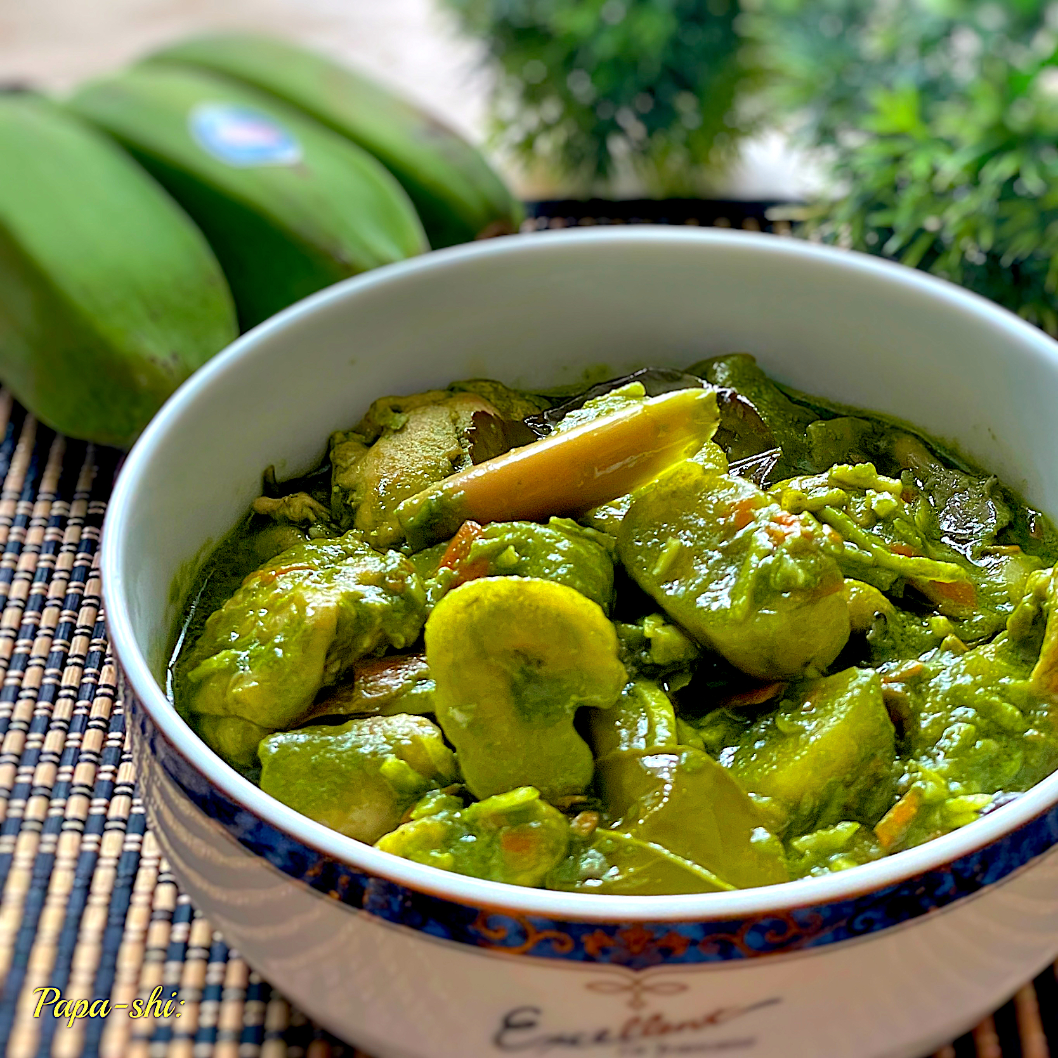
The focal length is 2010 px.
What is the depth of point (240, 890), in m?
0.29
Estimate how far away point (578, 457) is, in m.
0.34
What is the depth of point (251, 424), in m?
0.37
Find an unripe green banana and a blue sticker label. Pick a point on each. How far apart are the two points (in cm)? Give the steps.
Unripe green banana: pixel (372, 126), depth ≈ 50.9 cm
Blue sticker label: pixel (242, 136), depth ≈ 47.9 cm
Difference across the image ≈ 3.0 cm
Depth difference = 50.9 − 47.9 = 3.0 cm
Distance = √(difference across the image² + depth difference²) = √(3.0² + 3.0²) = 4.2 cm
